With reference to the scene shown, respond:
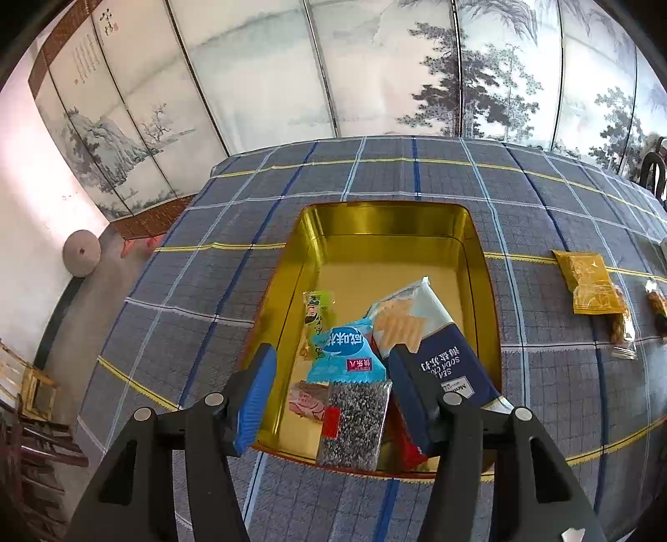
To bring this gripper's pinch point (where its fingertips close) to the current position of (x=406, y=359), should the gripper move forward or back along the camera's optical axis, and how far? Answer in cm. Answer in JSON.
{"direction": "back", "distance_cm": 3.7}

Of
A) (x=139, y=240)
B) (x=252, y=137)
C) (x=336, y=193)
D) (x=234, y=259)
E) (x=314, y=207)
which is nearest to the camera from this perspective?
(x=314, y=207)

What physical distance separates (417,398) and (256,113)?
3.622ft

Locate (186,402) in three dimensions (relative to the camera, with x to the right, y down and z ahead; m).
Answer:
(-0.142, 0.117, 0.202)

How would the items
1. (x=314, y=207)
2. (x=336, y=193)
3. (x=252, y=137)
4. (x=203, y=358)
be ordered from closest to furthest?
(x=203, y=358)
(x=314, y=207)
(x=336, y=193)
(x=252, y=137)

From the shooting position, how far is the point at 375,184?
13.94 inches

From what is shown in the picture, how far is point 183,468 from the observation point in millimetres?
161

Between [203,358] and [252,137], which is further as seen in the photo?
[252,137]

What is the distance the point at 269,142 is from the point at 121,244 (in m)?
1.963

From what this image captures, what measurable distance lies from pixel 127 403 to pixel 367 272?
321 mm

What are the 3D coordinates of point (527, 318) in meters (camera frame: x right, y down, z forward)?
(0.185, 0.033, 0.189)

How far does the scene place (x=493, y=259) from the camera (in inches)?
9.38

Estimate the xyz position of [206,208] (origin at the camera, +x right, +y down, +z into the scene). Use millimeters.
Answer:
(-232, -138, 419)

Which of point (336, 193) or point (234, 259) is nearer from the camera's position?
point (234, 259)

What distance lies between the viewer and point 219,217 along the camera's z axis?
15.19 inches

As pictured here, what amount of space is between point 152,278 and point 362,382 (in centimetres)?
36.2

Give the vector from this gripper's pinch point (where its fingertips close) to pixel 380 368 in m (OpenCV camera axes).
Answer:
(0.027, 0.013, 0.006)

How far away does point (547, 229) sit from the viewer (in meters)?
0.246

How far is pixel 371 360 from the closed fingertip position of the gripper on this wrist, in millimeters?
26

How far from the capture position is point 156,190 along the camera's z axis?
120.0 cm

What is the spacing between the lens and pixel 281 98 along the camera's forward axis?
0.790 meters

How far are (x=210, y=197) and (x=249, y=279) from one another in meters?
0.269

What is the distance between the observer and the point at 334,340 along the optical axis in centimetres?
15.1

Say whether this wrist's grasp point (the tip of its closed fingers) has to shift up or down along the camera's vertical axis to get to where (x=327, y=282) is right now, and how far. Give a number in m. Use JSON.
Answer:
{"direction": "up", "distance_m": 0.035}

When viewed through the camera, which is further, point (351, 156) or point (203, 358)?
point (351, 156)

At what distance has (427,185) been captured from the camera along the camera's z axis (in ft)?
1.099

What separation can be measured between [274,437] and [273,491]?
0.048 metres
